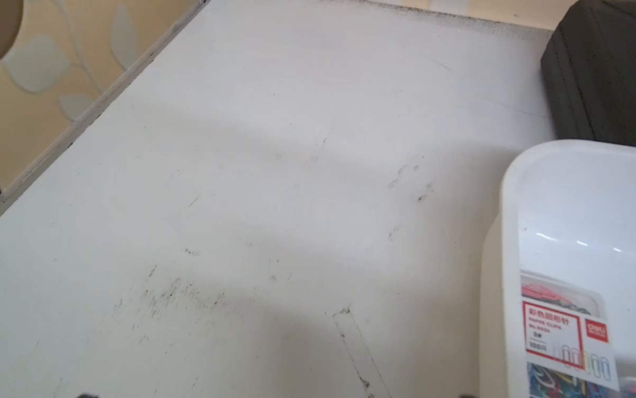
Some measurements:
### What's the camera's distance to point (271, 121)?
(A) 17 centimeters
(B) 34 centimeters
(B)

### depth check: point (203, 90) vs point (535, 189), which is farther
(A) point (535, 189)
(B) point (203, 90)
(B)

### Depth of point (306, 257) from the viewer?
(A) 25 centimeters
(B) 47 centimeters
(A)

